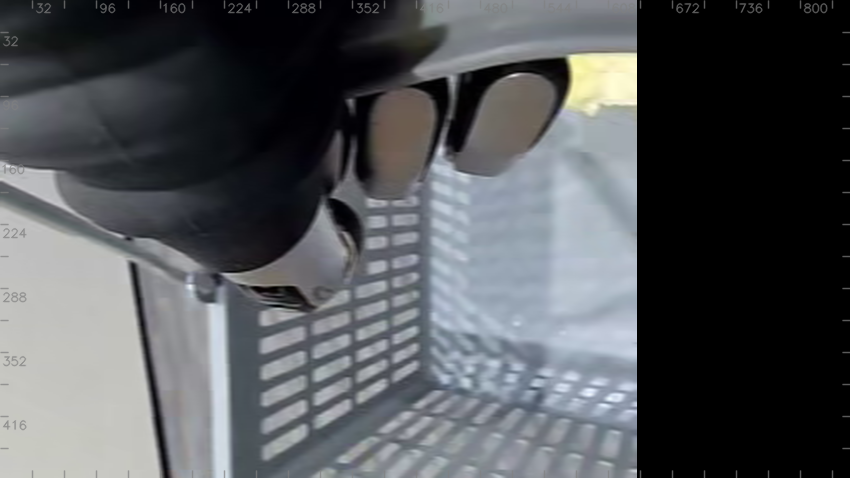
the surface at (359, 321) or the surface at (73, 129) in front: The surface at (73, 129).
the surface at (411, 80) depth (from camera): 7.4 cm.
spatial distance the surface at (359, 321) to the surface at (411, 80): 26.4 cm.
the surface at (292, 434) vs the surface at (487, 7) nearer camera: The surface at (487, 7).
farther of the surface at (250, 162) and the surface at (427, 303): The surface at (427, 303).
